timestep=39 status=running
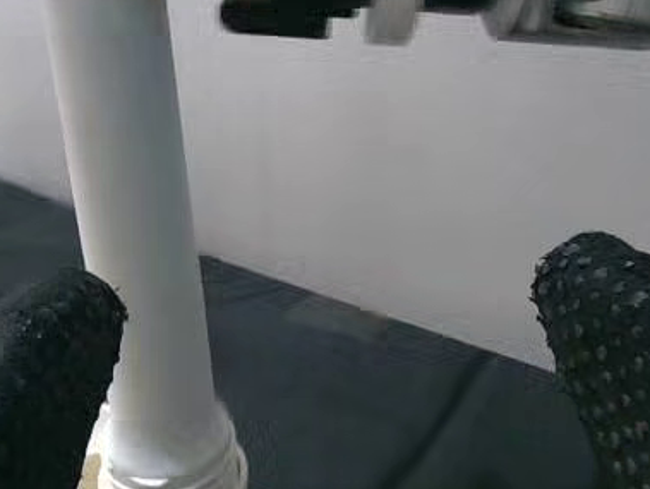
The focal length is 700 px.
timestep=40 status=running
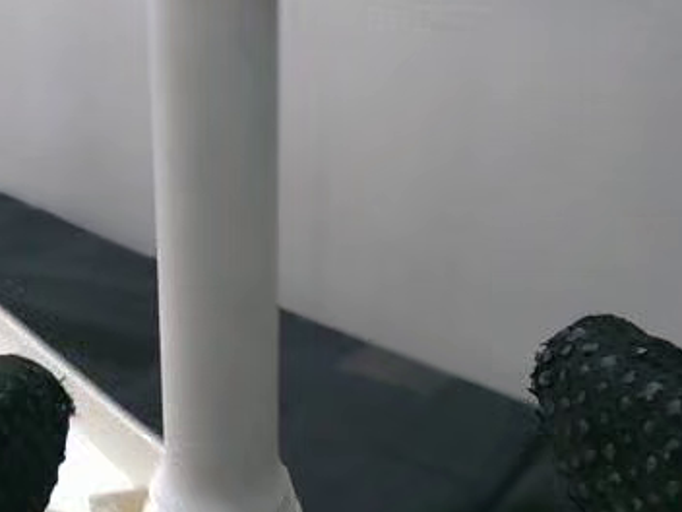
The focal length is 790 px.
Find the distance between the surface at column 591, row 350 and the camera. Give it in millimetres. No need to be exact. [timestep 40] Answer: 97 millimeters
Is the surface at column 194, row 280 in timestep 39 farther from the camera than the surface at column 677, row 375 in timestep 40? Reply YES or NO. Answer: YES
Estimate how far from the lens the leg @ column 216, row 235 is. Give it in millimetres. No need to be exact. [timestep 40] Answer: 269 millimeters
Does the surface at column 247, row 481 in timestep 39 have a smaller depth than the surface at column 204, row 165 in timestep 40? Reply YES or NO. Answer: NO
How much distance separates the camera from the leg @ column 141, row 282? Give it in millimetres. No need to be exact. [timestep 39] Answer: 262 millimeters
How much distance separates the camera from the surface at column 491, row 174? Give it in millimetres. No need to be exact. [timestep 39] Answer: 475 millimeters
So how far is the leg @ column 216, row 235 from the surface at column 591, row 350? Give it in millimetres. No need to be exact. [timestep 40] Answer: 188 millimeters
